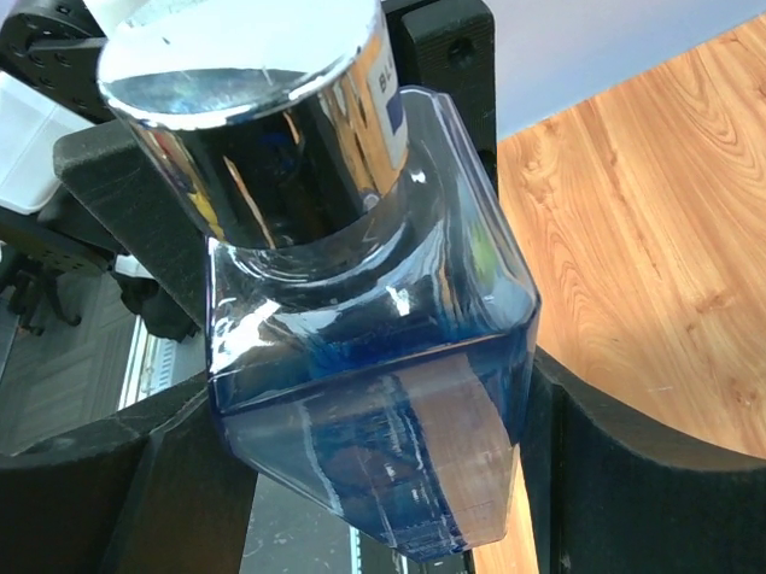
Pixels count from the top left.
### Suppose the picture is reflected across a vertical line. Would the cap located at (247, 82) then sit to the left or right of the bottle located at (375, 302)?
Right

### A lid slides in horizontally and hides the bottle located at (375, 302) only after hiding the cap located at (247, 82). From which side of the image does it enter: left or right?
Left

